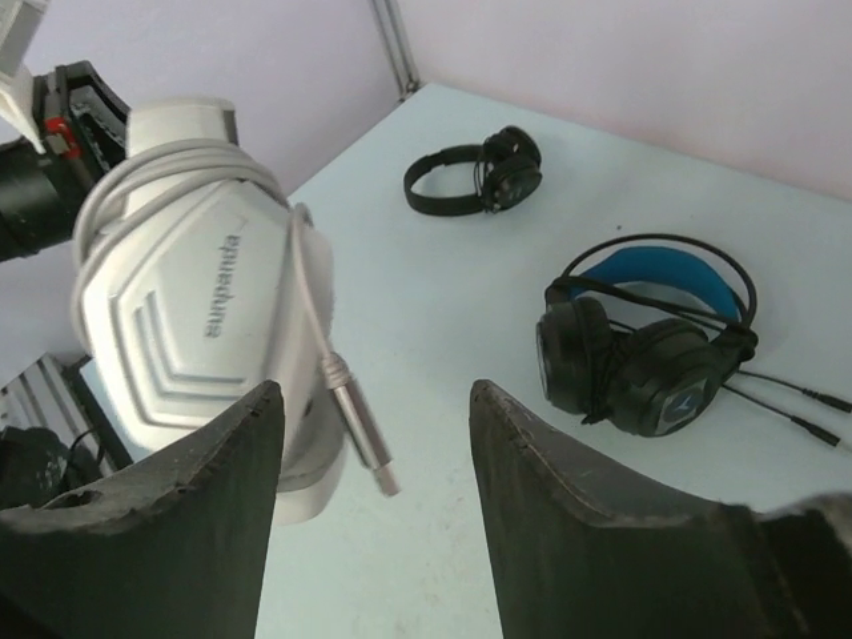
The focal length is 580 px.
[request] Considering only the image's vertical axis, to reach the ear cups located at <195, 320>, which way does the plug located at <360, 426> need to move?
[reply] Up.
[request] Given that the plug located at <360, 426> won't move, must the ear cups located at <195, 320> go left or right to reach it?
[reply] Right.
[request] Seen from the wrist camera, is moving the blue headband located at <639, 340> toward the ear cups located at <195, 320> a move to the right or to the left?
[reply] Left.
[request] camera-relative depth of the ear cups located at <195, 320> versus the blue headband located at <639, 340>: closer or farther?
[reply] Closer.
